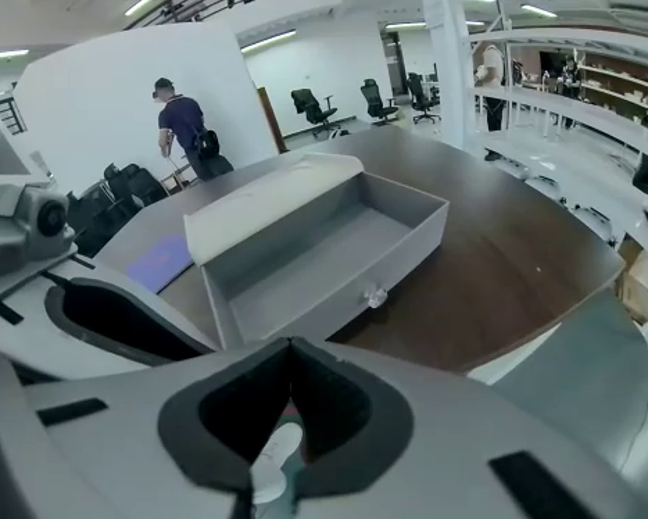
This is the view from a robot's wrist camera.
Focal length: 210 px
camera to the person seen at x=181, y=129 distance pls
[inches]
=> approximately 57.3 inches
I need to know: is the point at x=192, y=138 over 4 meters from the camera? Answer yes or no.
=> no
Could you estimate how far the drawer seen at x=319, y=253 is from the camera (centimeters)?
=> approximately 26.2 centimeters
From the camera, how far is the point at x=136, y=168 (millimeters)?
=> approximately 2009 millimeters
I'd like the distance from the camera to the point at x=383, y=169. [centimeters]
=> approximately 42.1 centimeters
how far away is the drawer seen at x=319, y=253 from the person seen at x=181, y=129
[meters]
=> approximately 2.147 meters
